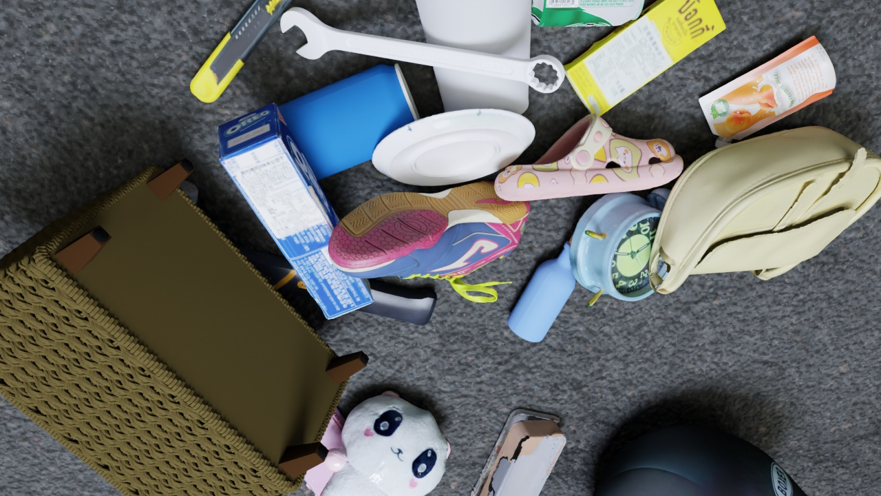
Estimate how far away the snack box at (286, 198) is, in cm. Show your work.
Edges: (239, 116), (348, 313)
Actual size across the view: about 21.0 cm
Size in pixels = sqrt((348 - 239)^2 + (313 - 116)^2) = 225 px
Focal length: about 630 px
Distance from the camera = focal length * actual size / size in pixels = 630 * 21.0 / 225 = 58.8 cm
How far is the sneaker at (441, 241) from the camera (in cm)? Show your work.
Edges: (348, 213), (514, 249)
Actual size across the view: about 16.6 cm
Size in pixels = sqrt((514 - 348)^2 + (249 - 213)^2) = 170 px
Distance from the camera = focal length * actual size / size in pixels = 630 * 16.6 / 170 = 61.5 cm
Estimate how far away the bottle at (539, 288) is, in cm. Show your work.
Edges: (569, 244), (515, 334)
Actual size across the view: about 12.1 cm
Size in pixels = sqrt((569 - 515)^2 + (334 - 244)^2) = 105 px
Distance from the camera = focal length * actual size / size in pixels = 630 * 12.1 / 105 = 72.6 cm
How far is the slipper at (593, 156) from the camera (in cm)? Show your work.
Edges: (494, 179), (683, 162)
Actual size across the view: about 19.1 cm
Size in pixels = sqrt((683 - 494)^2 + (179 - 162)^2) = 190 px
Distance from the camera = focal length * actual size / size in pixels = 630 * 19.1 / 190 = 63.3 cm
